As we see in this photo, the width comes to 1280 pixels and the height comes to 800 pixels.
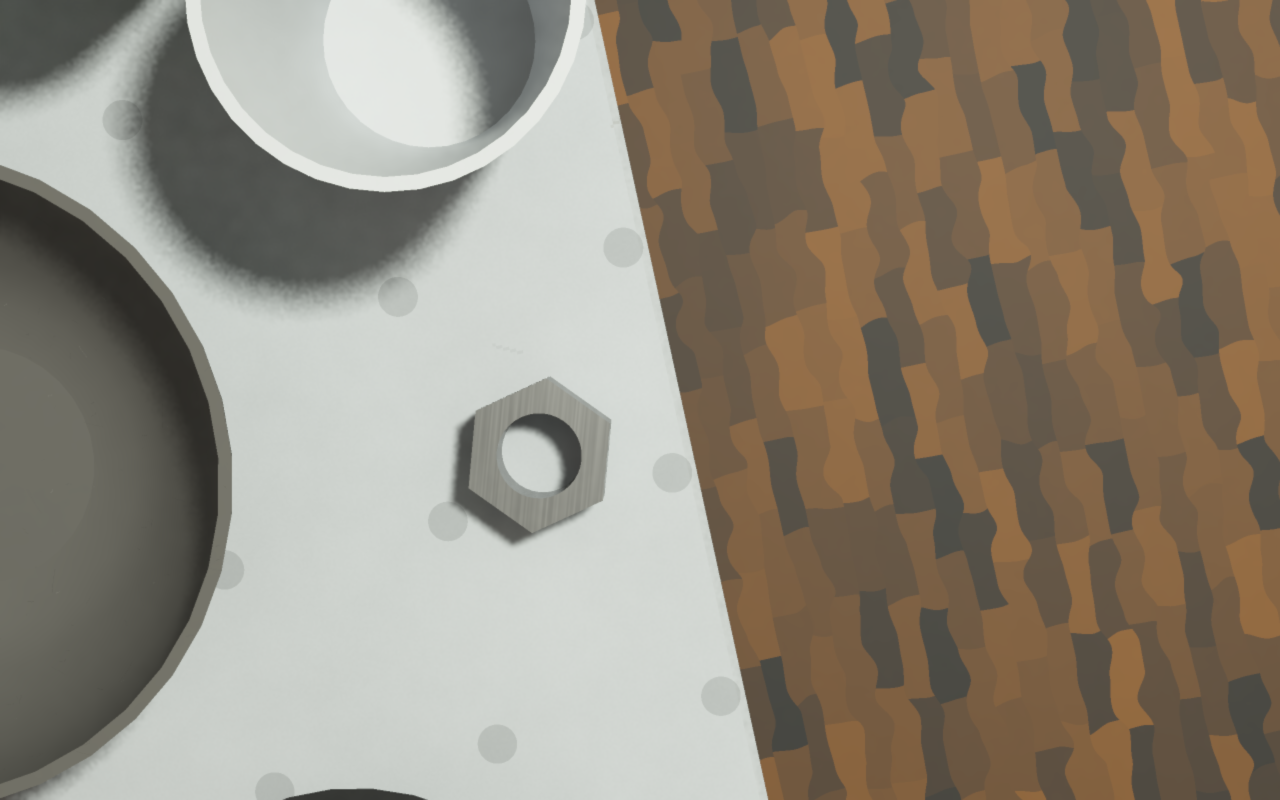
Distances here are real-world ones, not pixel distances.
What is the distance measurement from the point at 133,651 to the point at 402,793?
2.96 inches

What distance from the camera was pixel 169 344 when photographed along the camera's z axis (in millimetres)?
483

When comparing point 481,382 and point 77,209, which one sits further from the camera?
point 481,382

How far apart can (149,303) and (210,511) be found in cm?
5.0

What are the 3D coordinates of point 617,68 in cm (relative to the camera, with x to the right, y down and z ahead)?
(-1.4, -20.2, 127.4)

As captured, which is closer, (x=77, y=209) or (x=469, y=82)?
(x=77, y=209)

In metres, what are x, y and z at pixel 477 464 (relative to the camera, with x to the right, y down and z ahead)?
(-0.039, 0.015, 0.495)

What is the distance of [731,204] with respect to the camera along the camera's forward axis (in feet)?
4.188

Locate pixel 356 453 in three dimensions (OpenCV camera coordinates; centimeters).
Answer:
(-7.0, 1.3, 51.3)

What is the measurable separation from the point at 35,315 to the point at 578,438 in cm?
13.6

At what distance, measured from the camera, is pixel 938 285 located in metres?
1.277

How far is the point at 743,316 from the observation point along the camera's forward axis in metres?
1.279

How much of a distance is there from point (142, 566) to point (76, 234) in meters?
0.082

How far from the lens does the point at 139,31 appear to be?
50.9 cm

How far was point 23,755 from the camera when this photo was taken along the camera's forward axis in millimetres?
474

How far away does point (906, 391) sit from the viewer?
128.0 cm

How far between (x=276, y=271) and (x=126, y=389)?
0.151 ft

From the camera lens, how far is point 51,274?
0.496m

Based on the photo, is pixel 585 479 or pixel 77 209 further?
pixel 585 479

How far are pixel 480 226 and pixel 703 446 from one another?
0.780 meters

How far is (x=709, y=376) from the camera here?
1.281 meters
